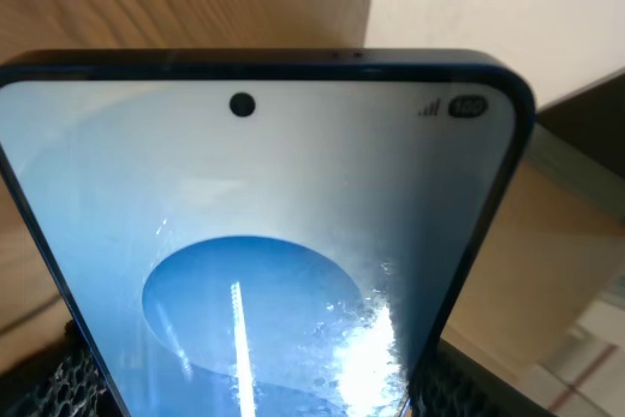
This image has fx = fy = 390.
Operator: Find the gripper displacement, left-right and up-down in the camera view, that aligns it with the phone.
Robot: 1mm to the right, 49mm up
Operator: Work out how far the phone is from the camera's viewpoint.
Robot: approximately 60mm
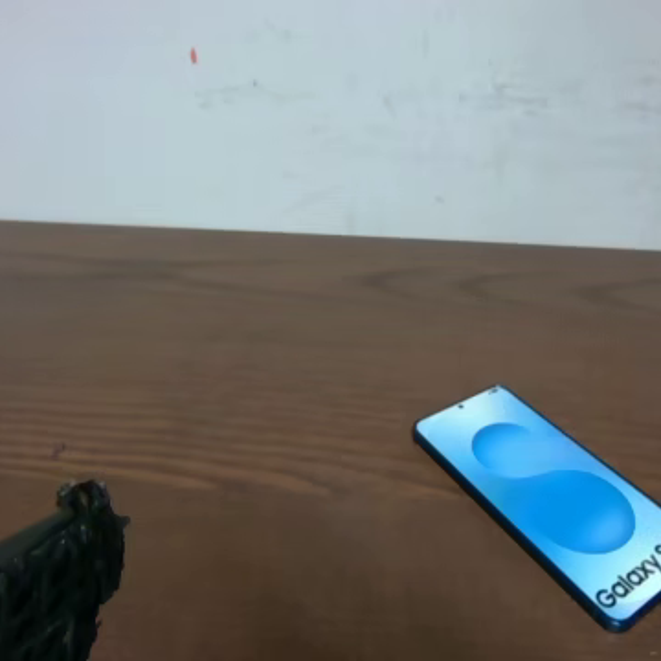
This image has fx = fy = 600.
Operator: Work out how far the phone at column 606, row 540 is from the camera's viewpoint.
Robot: approximately 290mm
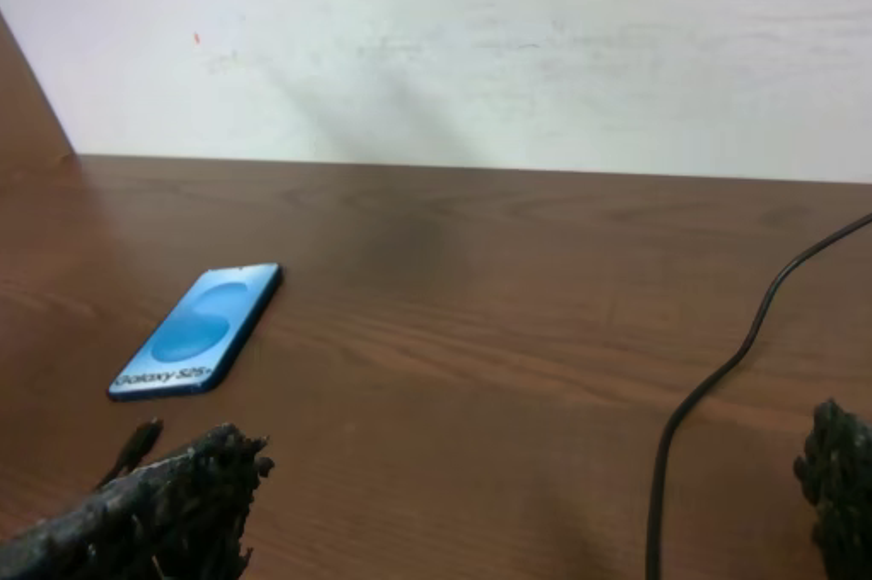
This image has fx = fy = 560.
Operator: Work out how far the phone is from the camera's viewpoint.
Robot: approximately 381mm
